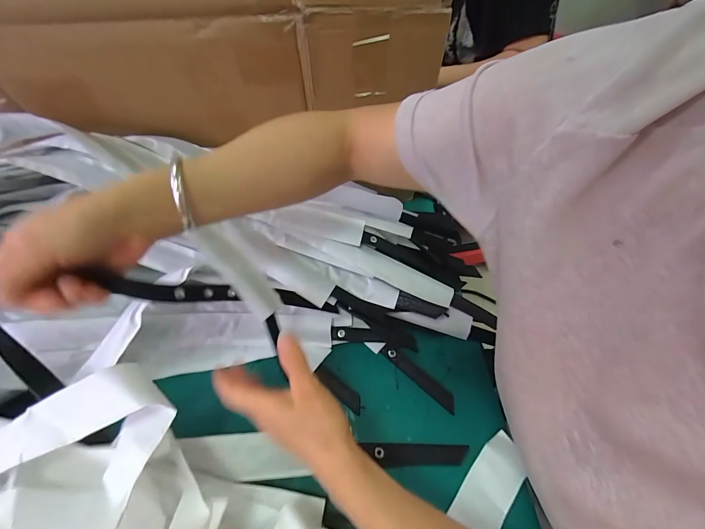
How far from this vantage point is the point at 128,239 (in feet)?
0.841

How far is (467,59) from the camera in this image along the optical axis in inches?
31.50

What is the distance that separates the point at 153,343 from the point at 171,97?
324 millimetres

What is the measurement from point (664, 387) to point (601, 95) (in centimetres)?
16.0

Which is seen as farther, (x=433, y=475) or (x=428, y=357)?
(x=428, y=357)

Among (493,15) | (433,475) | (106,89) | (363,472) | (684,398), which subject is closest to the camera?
(684,398)

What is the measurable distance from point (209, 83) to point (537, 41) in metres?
0.663

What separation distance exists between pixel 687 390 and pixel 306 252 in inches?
14.35

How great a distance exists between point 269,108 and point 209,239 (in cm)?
20.0

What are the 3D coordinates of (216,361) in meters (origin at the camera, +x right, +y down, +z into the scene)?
(-0.188, 0.133, 0.444)

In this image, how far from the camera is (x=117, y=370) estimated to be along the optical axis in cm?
27.7

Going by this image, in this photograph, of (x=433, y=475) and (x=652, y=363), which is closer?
(x=652, y=363)

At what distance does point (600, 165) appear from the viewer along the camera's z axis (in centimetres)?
17.9

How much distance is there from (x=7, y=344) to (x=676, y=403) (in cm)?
45.5

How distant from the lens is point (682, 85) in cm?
15.7

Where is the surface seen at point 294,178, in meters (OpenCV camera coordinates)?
(-0.059, -0.087, 0.326)

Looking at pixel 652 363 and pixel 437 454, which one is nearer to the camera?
pixel 652 363

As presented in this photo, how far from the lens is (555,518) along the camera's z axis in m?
0.244

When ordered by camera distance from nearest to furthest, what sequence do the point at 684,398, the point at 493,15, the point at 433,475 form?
the point at 684,398 → the point at 433,475 → the point at 493,15

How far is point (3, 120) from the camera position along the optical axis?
0.391 m

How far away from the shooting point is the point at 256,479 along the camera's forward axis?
338mm

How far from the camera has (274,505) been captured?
0.318 meters

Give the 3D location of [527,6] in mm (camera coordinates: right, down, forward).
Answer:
(373, -548, 684)
